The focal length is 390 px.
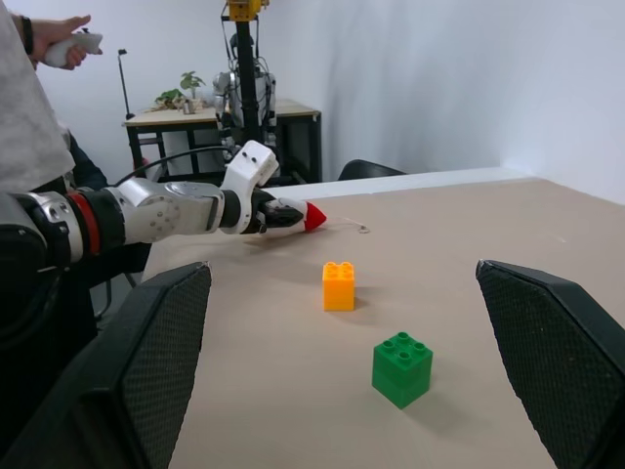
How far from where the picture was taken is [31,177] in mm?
643

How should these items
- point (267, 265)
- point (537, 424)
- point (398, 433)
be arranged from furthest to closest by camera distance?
point (267, 265), point (398, 433), point (537, 424)

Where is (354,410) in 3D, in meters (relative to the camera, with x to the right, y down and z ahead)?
(0.031, 0.124, 0.268)

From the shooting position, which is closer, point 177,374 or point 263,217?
point 177,374

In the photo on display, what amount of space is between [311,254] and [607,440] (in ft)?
1.415

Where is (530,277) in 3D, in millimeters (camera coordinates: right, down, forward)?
(46, 9, 79)

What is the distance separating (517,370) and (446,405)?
214 mm

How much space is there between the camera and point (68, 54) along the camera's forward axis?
0.831m

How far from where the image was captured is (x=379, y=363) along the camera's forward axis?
0.275m

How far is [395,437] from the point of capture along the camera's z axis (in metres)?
0.247

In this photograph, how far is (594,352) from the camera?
0.061 m

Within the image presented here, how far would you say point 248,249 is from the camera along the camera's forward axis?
508mm

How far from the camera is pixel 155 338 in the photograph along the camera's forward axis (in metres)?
0.067

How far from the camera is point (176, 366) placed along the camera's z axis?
76mm

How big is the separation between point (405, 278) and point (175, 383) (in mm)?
381

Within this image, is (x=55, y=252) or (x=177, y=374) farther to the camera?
(x=55, y=252)

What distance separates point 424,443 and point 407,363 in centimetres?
4.8

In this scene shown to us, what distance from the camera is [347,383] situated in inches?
11.49

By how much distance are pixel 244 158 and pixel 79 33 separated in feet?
2.189

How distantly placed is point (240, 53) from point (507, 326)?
99.7 centimetres

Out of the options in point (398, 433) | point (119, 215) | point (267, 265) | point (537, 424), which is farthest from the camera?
point (267, 265)

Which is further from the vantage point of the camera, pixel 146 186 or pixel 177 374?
pixel 146 186

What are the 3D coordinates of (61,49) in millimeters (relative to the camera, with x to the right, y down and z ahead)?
(-534, -395, 821)
